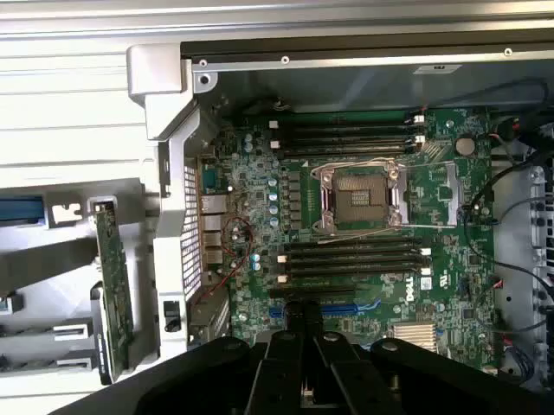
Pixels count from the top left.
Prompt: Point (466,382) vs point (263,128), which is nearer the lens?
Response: point (466,382)

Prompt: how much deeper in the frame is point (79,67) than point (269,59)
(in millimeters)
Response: 165

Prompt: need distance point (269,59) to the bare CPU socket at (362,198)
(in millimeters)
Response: 195

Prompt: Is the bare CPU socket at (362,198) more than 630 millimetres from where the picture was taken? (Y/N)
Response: N.

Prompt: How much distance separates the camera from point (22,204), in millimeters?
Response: 310

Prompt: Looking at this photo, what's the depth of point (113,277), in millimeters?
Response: 316

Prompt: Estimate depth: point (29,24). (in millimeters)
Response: 371

